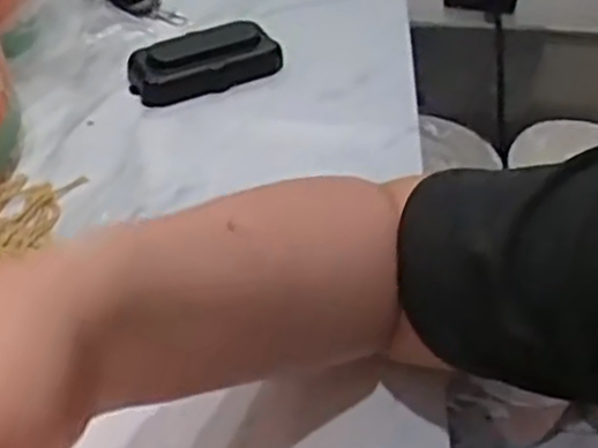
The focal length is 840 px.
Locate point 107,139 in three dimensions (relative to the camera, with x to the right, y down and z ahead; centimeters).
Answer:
(-12.6, -5.6, 55.7)

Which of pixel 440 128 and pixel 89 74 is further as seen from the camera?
pixel 440 128

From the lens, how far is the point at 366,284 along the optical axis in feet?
1.241

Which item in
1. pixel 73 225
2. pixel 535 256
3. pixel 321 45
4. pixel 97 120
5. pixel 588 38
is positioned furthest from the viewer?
pixel 588 38

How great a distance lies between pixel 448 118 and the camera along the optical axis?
859mm

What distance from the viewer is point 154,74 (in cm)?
58.0

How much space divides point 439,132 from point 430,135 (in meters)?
0.012

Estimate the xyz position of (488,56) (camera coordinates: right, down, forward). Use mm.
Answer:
(183, -161, 805)

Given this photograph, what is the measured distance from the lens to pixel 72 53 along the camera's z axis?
59.4 cm

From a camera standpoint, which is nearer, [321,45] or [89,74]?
[89,74]

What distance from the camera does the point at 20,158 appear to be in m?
0.541

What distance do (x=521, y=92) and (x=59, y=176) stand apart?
0.494 meters

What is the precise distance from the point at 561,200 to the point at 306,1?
416mm

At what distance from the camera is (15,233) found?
494 mm

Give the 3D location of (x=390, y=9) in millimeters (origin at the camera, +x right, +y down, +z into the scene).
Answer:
(75, -176, 688)

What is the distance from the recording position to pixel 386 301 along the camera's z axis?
1.289 ft

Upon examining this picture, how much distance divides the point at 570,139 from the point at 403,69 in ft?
0.983

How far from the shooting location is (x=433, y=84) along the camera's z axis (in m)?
0.829

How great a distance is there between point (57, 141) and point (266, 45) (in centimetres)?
16.2

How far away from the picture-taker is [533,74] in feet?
2.706

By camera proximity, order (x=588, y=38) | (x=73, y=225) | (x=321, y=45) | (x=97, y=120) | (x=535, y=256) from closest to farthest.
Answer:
(x=535, y=256) < (x=73, y=225) < (x=97, y=120) < (x=321, y=45) < (x=588, y=38)

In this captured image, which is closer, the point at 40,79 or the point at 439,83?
the point at 40,79

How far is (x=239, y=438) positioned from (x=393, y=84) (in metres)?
0.321
